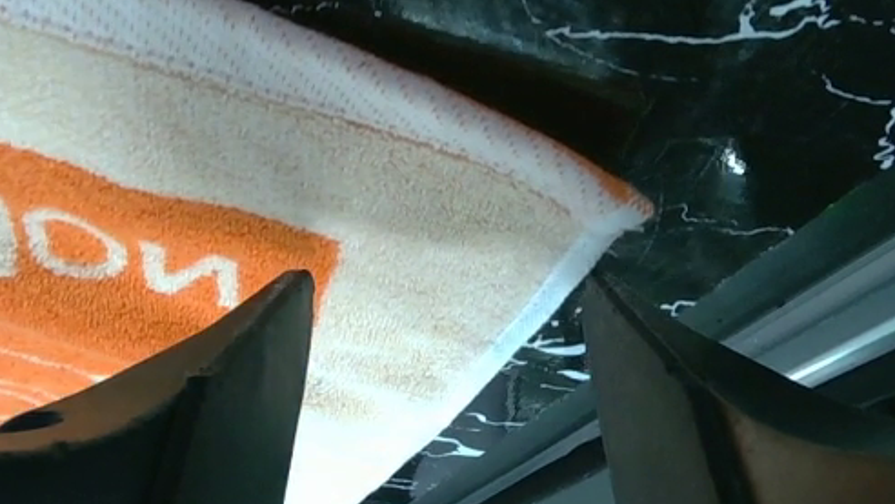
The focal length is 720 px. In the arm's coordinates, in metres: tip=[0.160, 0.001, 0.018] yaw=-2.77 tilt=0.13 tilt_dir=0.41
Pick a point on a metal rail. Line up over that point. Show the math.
Metal rail: at (848, 281)
Going straight down, the gripper lands at: (451, 254)
Offset right in the image: about 0.097 m
Offset up in the image: about -0.023 m
Image right, in the arm's axes = (cos(yaw), sin(yaw)) = (cos(-2.77), sin(-2.77)) = (-0.932, -0.363)
Image up, in the arm's axes = (-sin(yaw), cos(yaw)) = (0.363, -0.932)
Move = offset right * image right + offset up * image up = 0.097 * (-0.932, -0.363) + (-0.023) * (0.363, -0.932) = (-0.099, -0.014) m
Target = tip + move = (0.160, 0.001) + (-0.099, -0.014) = (0.061, -0.013) m
Distance to move = sqrt((-0.099)^2 + (-0.014)^2) = 0.100 m
Lined up to begin with (within 0.02 m)? 0.100 >= 0.02, so no
